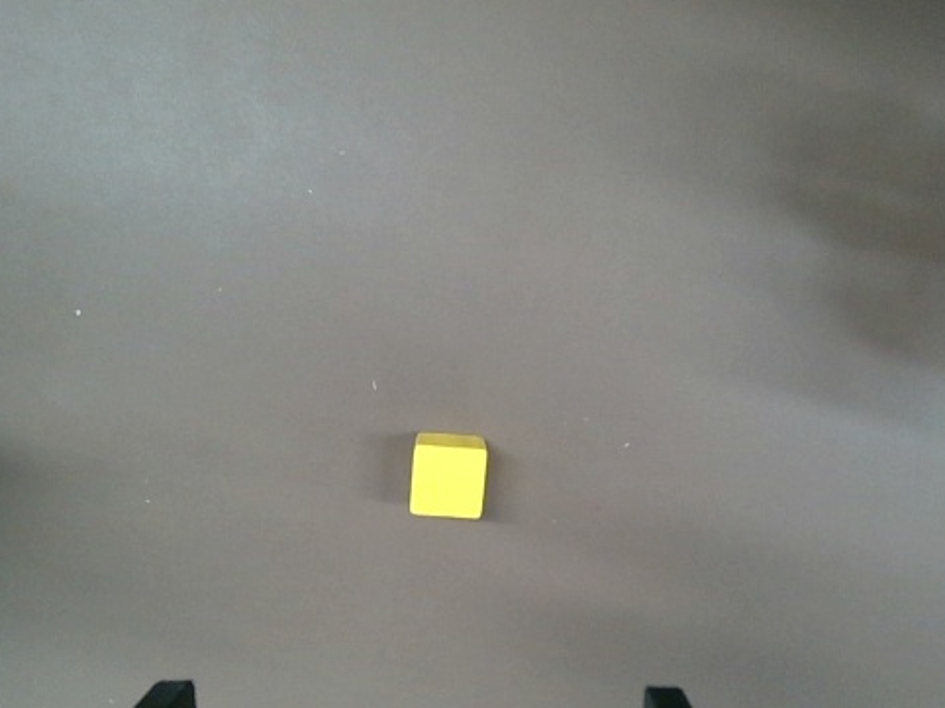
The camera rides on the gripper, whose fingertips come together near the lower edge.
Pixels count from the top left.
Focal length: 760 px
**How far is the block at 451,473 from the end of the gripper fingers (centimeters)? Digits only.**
36.2

